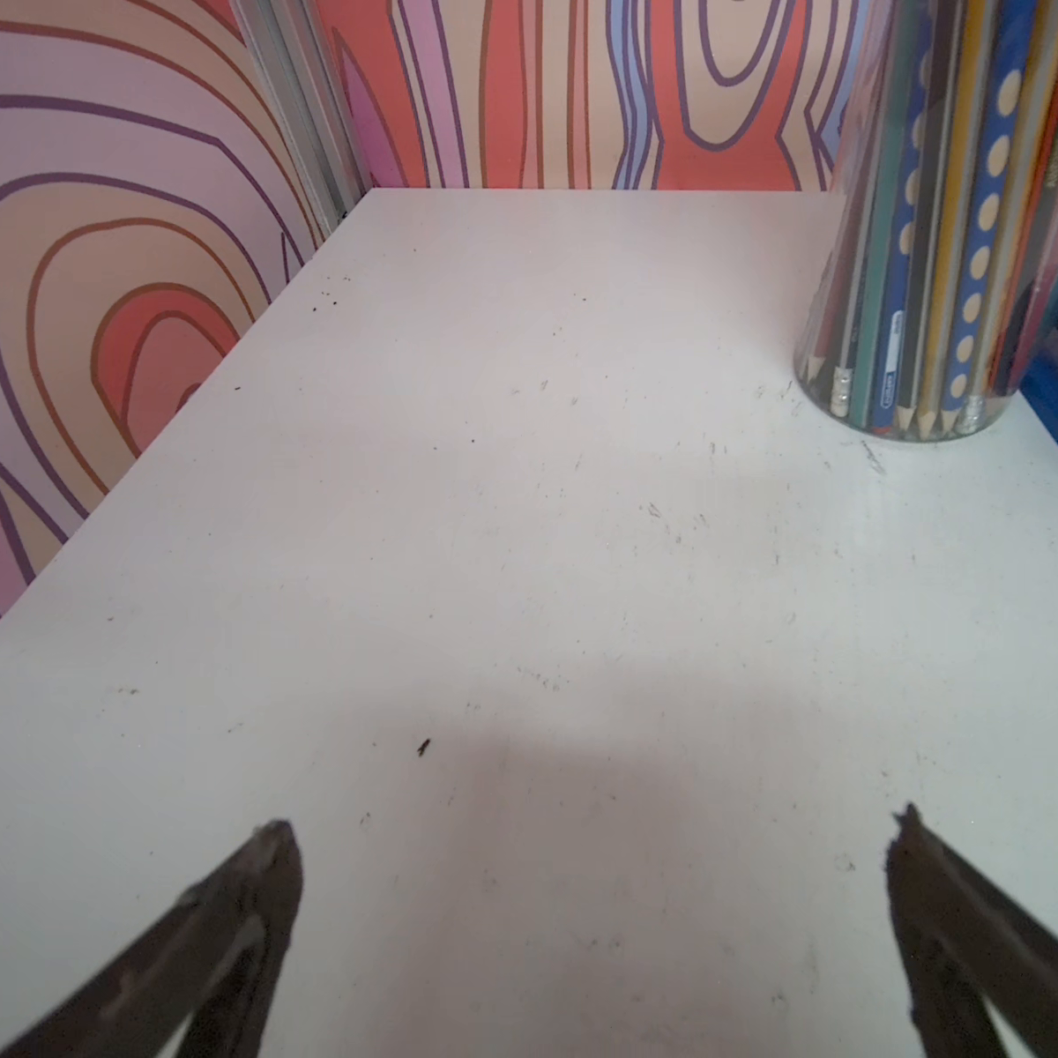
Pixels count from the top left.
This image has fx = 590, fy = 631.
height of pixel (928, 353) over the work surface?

It's 4 cm up.

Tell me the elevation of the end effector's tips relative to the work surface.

The drop is 7 cm.

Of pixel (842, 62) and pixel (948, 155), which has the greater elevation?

Pixel (948, 155) is higher.

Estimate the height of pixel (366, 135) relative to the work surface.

It's 2 cm up.

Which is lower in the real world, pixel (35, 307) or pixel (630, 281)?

Pixel (630, 281) is lower.

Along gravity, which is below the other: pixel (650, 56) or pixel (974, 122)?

It's pixel (650, 56).

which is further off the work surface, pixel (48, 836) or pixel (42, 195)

It's pixel (42, 195).

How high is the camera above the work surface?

It's 17 cm up.

